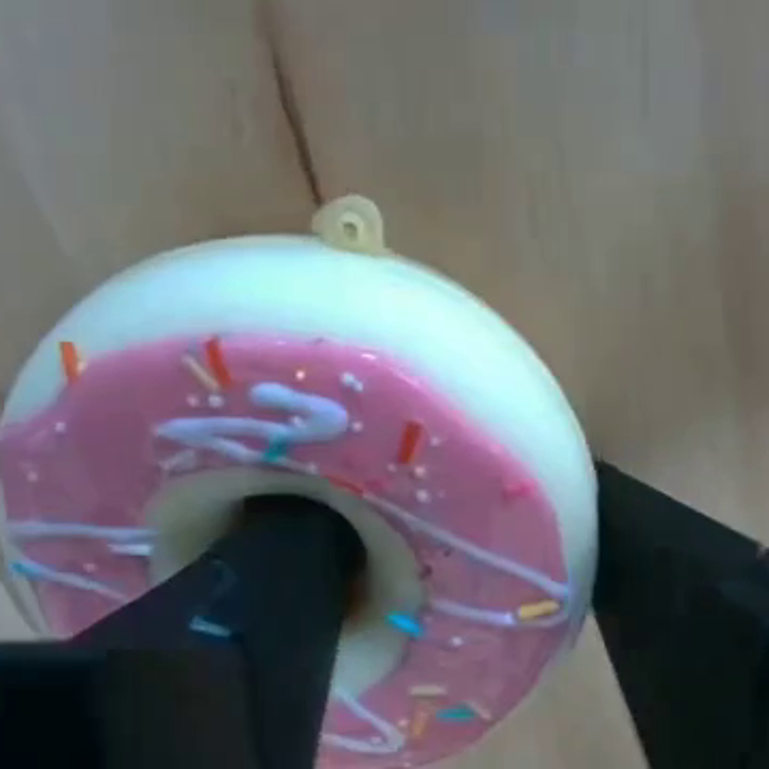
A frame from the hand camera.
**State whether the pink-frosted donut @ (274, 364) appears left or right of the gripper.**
left

